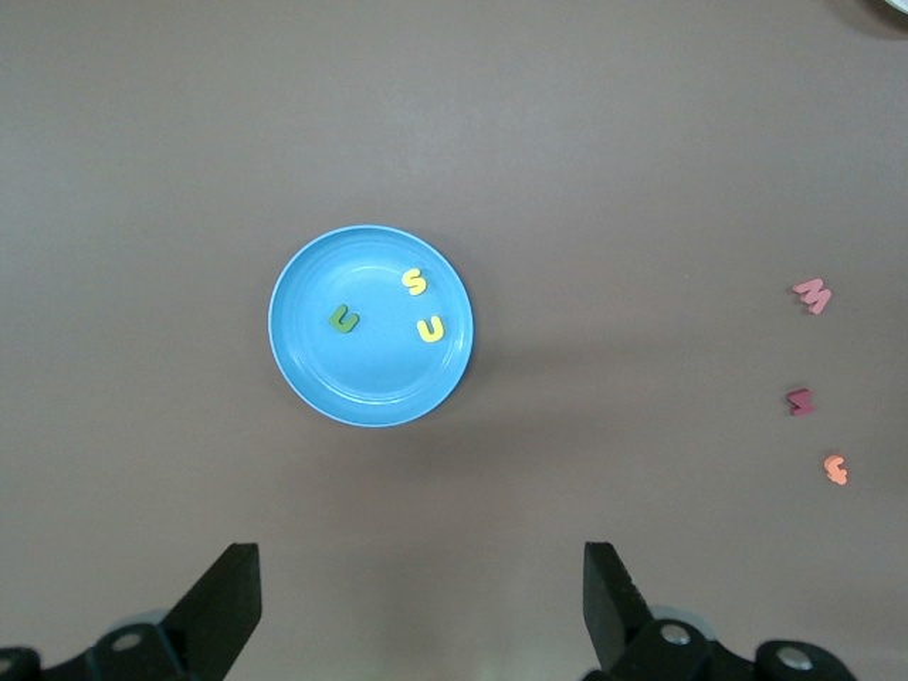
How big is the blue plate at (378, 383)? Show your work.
Physical size ≈ 19.9 cm
Opposite edges: (268, 327), (474, 327)
Size in the image = 474 - 268 = 206 px
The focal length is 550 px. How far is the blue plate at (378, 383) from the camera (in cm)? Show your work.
Distance from the camera = focal length * physical size / size in the image = 550 * 19.9 / 206 = 53.1 cm
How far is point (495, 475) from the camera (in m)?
0.585
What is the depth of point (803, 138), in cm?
50.8
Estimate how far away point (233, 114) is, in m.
0.513
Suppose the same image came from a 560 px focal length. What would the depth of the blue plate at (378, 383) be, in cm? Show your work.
Distance from the camera = focal length * physical size / size in the image = 560 * 19.9 / 206 = 54.1 cm
